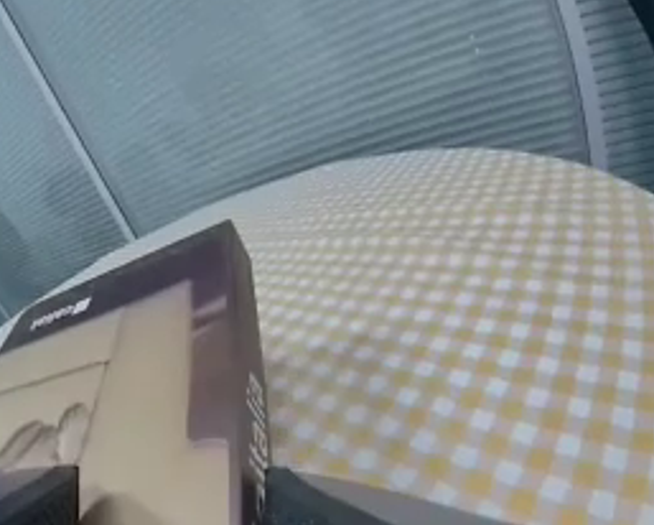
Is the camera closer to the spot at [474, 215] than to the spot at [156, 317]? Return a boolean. False
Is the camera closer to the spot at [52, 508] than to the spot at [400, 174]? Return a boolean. True
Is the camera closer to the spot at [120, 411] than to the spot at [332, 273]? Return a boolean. True
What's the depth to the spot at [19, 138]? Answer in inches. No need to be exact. 35
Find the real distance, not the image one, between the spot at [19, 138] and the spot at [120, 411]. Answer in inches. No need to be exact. 48
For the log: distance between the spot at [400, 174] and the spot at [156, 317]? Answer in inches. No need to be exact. 17
